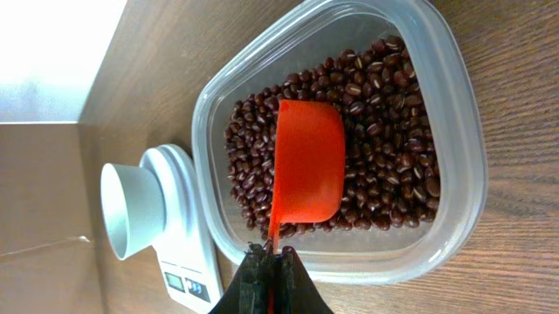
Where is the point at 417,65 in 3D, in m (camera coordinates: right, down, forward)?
(0.043, -0.028, 0.086)

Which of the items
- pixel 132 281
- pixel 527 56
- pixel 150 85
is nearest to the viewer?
pixel 527 56

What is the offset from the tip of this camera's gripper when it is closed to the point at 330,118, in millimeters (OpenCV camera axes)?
(25, -53, 38)

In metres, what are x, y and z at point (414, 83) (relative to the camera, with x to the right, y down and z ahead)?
(0.059, -0.032, 0.121)

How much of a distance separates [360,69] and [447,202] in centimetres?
7.8

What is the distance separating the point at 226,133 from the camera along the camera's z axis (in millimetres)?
200

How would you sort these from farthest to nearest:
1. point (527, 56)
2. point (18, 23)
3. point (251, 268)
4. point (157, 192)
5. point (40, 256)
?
point (40, 256), point (18, 23), point (157, 192), point (527, 56), point (251, 268)

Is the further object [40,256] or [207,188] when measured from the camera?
[40,256]

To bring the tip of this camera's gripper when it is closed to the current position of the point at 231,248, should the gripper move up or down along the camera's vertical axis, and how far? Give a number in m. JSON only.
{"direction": "down", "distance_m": 0.022}

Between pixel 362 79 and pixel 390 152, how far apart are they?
0.121 ft

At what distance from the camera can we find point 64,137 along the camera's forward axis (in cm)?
98.8

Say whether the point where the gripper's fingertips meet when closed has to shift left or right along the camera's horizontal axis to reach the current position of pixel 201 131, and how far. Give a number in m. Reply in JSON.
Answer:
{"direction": "left", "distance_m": 0.052}

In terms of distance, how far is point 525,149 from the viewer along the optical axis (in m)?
0.125

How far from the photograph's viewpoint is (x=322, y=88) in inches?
5.86

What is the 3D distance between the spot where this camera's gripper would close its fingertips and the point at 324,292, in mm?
149

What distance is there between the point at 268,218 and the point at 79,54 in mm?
683

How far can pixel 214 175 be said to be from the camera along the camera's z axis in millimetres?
199

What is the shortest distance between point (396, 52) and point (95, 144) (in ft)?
2.945

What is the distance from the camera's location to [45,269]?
35.16 inches

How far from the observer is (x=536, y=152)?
4.83 inches

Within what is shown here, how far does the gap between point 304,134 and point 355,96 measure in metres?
0.037

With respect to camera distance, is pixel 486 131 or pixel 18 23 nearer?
pixel 486 131

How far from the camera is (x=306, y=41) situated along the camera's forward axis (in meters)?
0.131

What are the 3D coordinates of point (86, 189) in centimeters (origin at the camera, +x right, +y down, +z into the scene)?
(-67.7, 11.7, 99.6)

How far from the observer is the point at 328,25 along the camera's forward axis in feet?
0.393

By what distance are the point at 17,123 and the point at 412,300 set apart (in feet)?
3.920

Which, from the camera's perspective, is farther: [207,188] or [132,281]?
[132,281]
